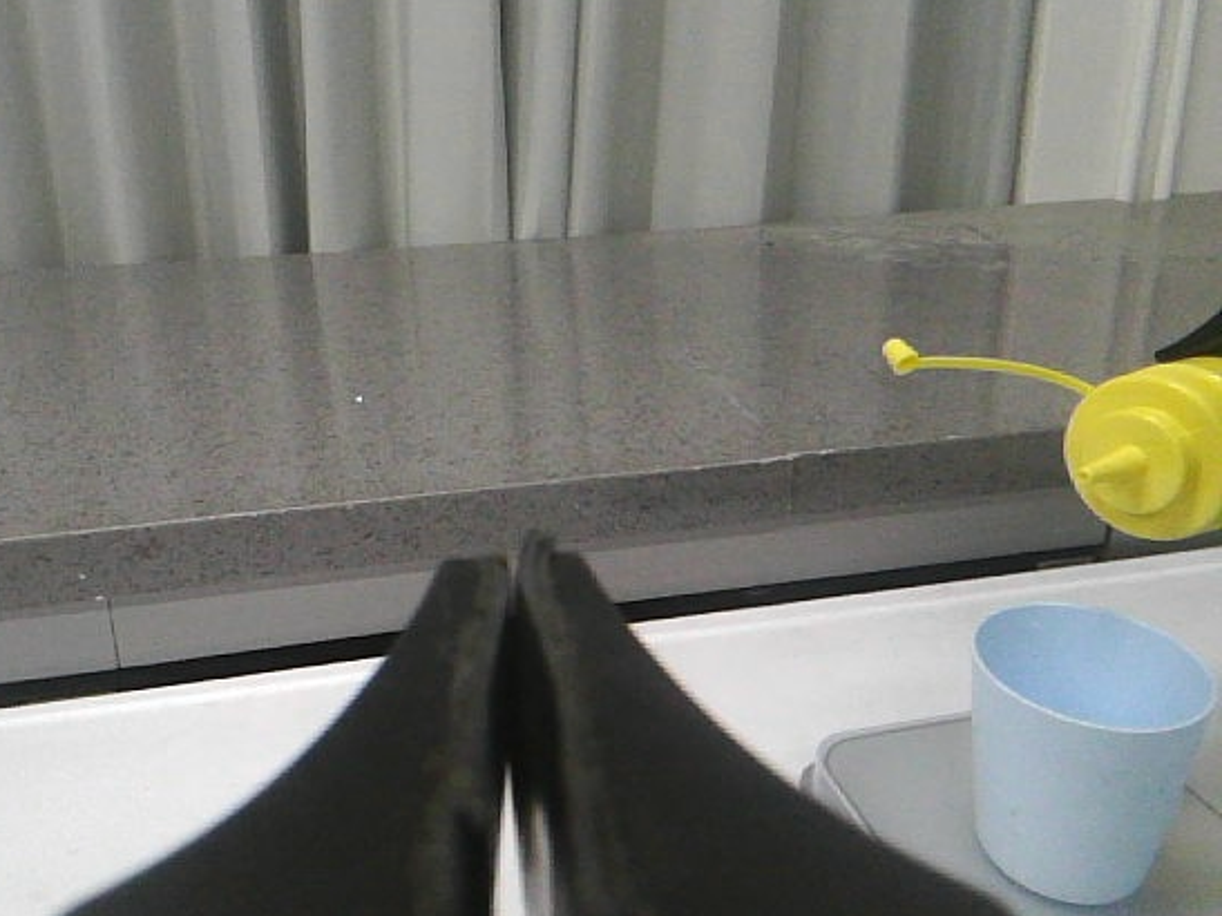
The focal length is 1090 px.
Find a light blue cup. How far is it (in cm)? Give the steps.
Pixel: (1095, 702)
Edge pixels: (1021, 882), (1114, 614)
Apparent span = sqrt((1114 - 1021)^2 + (882 - 614)^2) = 284 px
Real span ≈ 9.9 cm
Depth = focal length * real span / apparent span = 1090 * 9.9 / 284 = 38.0 cm
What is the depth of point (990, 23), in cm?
122.5
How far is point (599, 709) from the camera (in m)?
0.09
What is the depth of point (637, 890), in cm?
6.2
